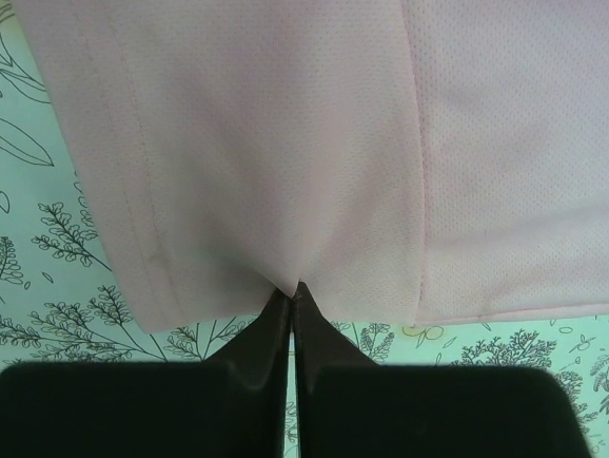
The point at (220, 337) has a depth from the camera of 160 millimeters.
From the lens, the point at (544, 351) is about 196 millimeters away.
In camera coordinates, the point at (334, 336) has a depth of 94 millimeters.
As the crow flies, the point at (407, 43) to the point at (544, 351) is 163 millimeters.
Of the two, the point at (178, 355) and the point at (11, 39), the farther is the point at (178, 355).
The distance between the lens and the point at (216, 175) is 119 millimeters.
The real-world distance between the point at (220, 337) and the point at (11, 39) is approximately 114 millimeters.
